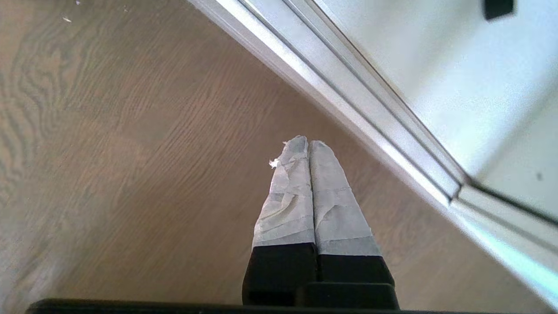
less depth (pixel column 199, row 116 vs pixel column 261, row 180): pixel column 199, row 116
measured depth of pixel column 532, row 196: 58.6 centimeters
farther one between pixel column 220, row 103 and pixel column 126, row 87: pixel column 220, row 103
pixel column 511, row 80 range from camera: 66.9 centimeters
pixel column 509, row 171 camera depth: 64.3 centimeters
